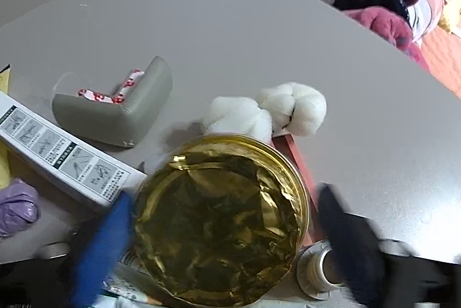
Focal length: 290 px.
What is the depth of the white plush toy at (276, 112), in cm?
16.4
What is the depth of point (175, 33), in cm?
25.4
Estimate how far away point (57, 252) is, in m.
0.068
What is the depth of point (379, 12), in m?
0.338
